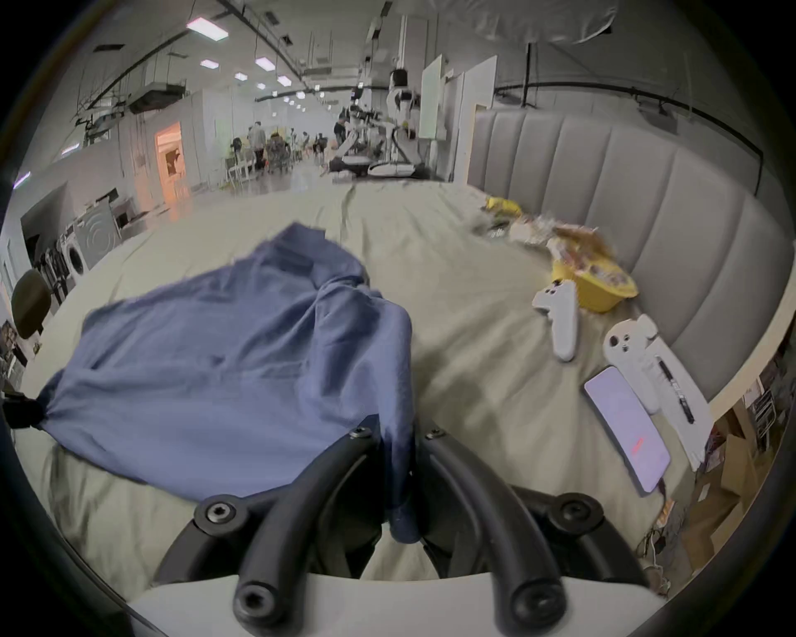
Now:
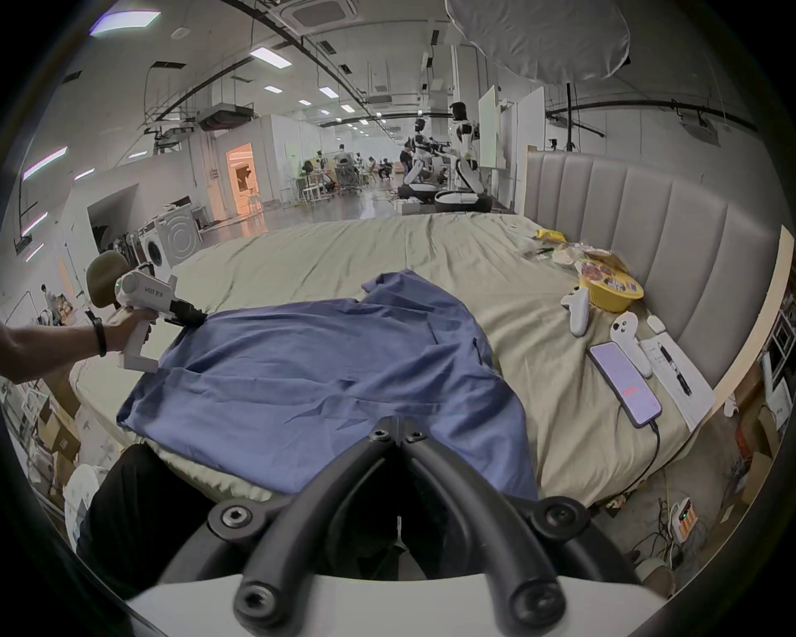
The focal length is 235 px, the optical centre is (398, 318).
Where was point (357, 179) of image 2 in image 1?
[288, 155]
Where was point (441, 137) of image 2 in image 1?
[379, 108]
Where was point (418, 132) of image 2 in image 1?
[354, 101]
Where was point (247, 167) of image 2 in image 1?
[176, 150]
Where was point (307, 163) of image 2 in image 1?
[237, 140]
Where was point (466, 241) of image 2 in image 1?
[393, 213]
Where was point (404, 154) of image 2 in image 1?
[338, 126]
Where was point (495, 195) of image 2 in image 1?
[433, 168]
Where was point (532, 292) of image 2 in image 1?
[491, 288]
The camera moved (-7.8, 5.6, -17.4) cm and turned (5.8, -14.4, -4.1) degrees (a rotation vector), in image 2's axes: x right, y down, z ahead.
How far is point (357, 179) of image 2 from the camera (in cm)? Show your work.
Same point in image 1: (288, 155)
Lens distortion: too large to triangulate
Depth ≈ 556.3 cm
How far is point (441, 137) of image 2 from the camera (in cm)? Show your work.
Same point in image 1: (379, 108)
Lens distortion: too large to triangulate
Depth ≈ 539.3 cm
